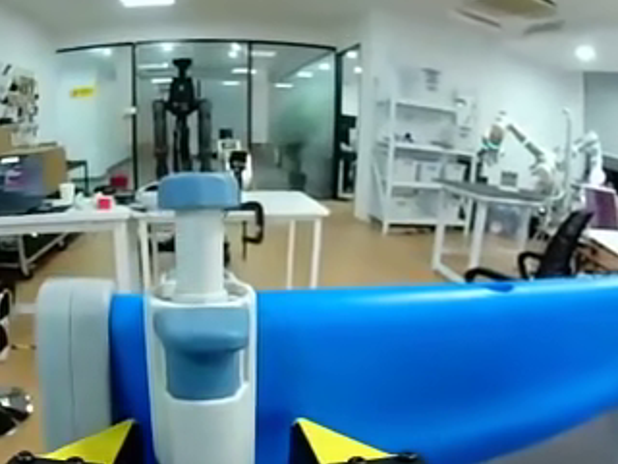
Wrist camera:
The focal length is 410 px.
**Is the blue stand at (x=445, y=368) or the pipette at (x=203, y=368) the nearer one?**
the pipette

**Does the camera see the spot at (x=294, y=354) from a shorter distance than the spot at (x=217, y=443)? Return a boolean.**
false

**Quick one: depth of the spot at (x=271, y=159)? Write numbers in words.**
nineteen feet

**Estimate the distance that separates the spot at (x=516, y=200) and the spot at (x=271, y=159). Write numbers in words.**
twelve feet

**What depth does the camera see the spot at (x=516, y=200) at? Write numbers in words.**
nine feet

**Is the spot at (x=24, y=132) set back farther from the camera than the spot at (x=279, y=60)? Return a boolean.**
false

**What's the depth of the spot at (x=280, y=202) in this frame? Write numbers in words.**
six feet

